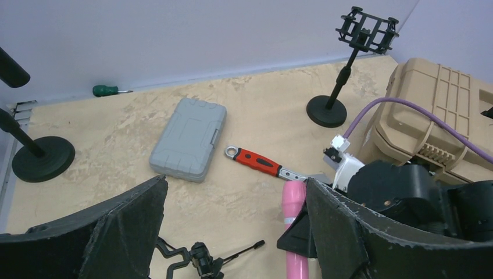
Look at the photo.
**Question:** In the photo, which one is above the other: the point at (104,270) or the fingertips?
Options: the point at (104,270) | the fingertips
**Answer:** the fingertips

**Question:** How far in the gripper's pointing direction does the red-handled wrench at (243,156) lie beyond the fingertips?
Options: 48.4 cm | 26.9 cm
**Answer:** 26.9 cm

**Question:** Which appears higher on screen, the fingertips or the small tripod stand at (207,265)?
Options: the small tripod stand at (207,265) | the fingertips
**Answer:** the fingertips

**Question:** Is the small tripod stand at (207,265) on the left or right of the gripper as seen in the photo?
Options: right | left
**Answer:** left

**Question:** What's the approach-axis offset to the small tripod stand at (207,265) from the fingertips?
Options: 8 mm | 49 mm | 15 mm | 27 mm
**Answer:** 27 mm

